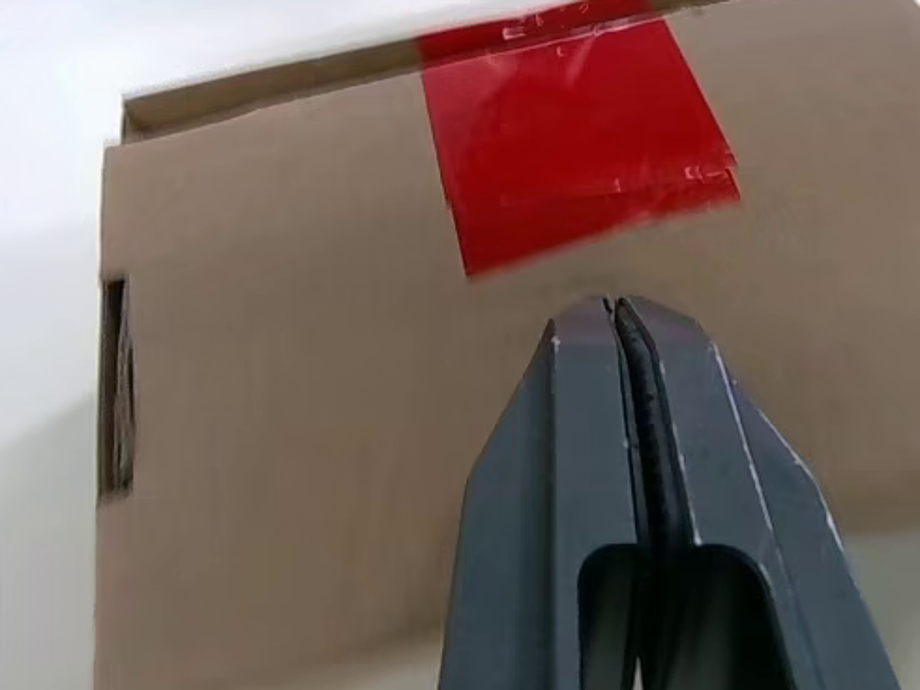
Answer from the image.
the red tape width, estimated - 46 millimeters
